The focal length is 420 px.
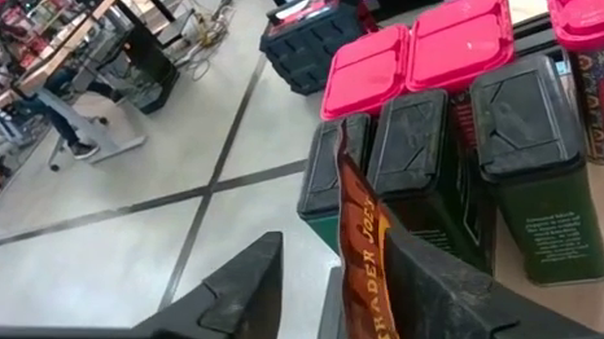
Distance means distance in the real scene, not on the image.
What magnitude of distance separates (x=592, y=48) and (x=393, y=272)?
5.08 inches

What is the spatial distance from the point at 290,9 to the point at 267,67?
0.794 m

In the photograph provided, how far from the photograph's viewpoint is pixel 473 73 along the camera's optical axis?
18.3 cm

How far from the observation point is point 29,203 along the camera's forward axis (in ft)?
12.277

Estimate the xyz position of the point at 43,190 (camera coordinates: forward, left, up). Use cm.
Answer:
(375.4, 234.6, -19.4)

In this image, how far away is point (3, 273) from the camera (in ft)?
10.042

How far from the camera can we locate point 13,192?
13.806ft

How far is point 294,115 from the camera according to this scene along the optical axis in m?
2.256

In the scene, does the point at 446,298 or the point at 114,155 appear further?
the point at 114,155

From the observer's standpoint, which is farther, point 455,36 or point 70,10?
point 70,10

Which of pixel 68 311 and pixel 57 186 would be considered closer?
pixel 68 311

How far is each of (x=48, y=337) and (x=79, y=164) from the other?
408.5cm

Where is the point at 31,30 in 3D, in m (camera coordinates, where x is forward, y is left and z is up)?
(3.019, 1.969, 1.016)

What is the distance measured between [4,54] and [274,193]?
7.947 ft

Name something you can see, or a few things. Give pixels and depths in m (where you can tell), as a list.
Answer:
- dark boxes [450, 164]: 0.168 m
- orange-brown packet [363, 277]

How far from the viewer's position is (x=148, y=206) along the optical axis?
2.518 metres

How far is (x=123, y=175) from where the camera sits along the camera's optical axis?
302.2cm

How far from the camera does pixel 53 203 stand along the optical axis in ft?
11.177
